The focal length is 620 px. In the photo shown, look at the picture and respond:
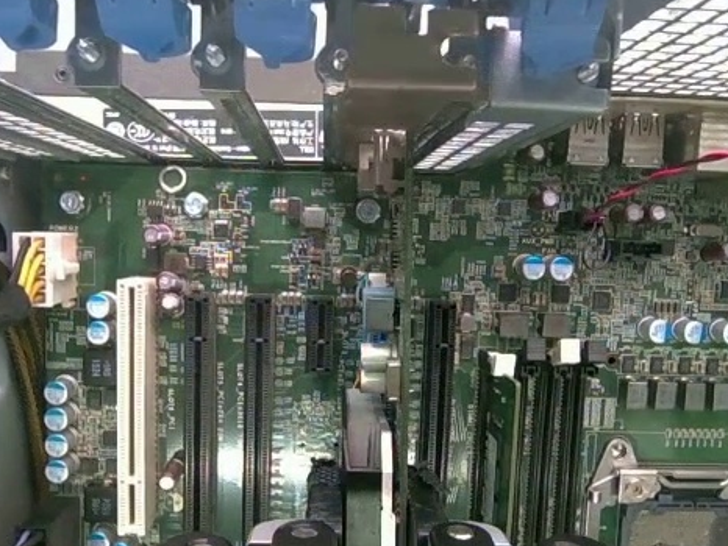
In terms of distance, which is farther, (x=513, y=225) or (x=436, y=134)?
(x=513, y=225)

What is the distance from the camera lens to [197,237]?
0.208 m

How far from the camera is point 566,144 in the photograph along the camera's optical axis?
0.204 m

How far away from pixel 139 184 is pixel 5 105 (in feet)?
0.304

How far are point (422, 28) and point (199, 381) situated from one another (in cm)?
15.0

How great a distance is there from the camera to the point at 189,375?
0.209 metres

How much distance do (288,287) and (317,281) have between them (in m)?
0.010

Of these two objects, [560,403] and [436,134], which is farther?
[560,403]

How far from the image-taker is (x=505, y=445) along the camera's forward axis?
192mm

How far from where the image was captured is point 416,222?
213 millimetres

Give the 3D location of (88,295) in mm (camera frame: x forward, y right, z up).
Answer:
(205, -94, -8)

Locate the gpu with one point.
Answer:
[372, 456]

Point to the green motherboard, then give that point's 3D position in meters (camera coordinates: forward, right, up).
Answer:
[266,222], at (0.209, -0.033, 0.017)

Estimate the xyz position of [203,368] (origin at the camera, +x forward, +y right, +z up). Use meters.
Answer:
(0.209, -0.055, -0.033)

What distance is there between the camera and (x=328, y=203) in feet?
0.690

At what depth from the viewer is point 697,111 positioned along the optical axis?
0.186 meters

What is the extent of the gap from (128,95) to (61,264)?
4.01 inches

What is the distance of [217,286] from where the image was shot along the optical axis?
0.209 meters
